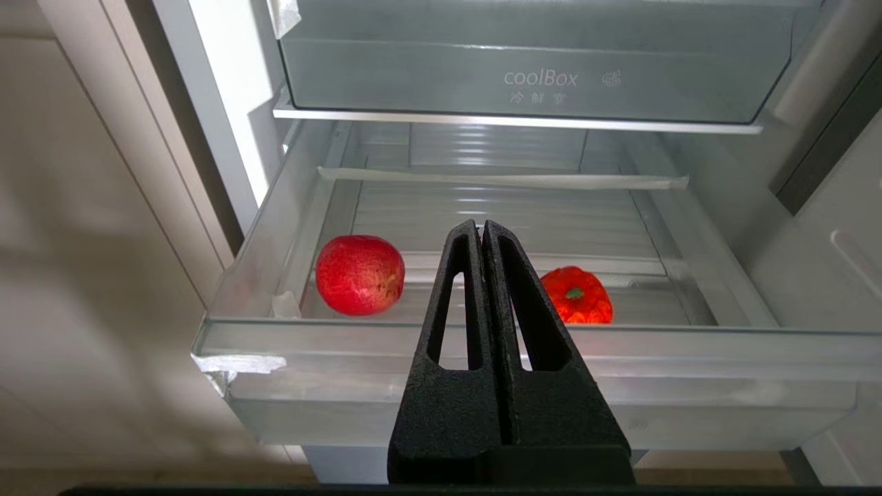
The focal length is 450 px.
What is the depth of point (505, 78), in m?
0.43
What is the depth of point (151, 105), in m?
0.41
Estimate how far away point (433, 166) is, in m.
0.58
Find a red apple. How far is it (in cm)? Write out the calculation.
Position in the image: (360, 266)
Opposite edges: (316, 275), (404, 275)
Size in pixels = 404 - 316 = 88 px
Real size ≈ 8.5 cm
Distance from the camera = focal length * real size / size in pixels = 450 * 8.5 / 88 = 43.5 cm
